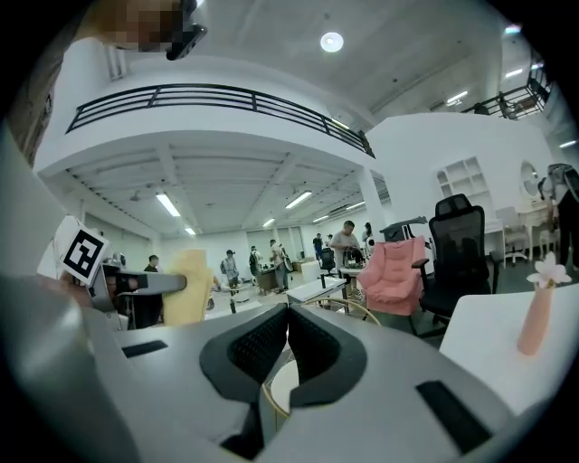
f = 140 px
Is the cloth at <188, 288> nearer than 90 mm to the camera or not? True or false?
false

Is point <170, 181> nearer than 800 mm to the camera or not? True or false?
false

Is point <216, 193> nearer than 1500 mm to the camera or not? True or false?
false

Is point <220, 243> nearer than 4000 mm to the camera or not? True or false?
false

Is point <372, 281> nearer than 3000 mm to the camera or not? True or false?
true

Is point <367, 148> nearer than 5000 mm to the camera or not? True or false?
true

